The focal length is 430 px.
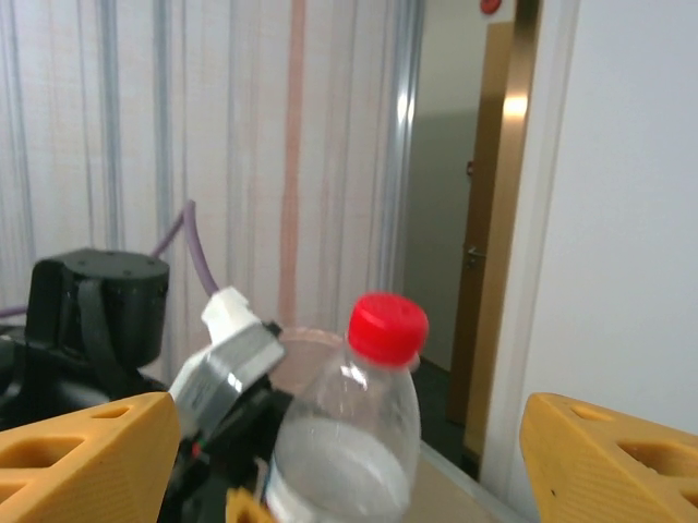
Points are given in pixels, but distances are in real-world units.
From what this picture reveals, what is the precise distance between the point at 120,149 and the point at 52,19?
0.594 feet

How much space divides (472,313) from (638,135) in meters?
1.699

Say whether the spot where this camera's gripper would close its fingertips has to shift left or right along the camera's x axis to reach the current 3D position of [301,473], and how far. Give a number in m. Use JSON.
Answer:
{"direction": "left", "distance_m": 0.020}

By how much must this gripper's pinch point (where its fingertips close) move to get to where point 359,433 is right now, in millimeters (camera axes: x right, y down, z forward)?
(5, 39, 86)

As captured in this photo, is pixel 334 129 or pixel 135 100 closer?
pixel 135 100

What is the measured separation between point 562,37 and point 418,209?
7.946 ft

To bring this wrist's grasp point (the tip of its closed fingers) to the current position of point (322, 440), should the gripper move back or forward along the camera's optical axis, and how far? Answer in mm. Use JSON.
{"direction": "forward", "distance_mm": 91}

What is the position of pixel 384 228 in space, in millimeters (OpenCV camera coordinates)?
(83, -67, 944)

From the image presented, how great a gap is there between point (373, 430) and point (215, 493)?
0.083 meters

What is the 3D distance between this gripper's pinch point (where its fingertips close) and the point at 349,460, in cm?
10.1

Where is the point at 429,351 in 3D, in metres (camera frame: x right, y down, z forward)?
(0.600, 0.671, 3.112)

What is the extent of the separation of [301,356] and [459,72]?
2499 millimetres

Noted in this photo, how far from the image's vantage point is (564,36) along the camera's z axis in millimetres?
682

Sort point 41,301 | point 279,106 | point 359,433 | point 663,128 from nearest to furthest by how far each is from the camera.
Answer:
point 359,433 → point 41,301 → point 663,128 → point 279,106

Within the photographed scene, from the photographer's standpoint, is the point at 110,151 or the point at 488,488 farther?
the point at 488,488

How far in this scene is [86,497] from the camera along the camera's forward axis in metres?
0.064

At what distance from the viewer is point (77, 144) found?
0.615 metres

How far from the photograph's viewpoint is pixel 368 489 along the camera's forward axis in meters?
0.181

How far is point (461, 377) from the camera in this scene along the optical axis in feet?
7.601

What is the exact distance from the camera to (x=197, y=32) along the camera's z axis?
67.2 cm

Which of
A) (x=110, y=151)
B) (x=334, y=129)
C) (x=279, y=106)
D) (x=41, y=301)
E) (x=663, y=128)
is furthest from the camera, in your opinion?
(x=334, y=129)

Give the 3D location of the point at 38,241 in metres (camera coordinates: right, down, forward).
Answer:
(-0.442, -0.025, 0.612)

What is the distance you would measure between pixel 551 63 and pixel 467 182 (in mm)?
2041

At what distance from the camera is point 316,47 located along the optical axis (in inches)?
30.86

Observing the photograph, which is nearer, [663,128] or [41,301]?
[41,301]

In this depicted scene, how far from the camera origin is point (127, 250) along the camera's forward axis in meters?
0.678

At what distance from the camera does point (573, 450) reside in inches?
2.92
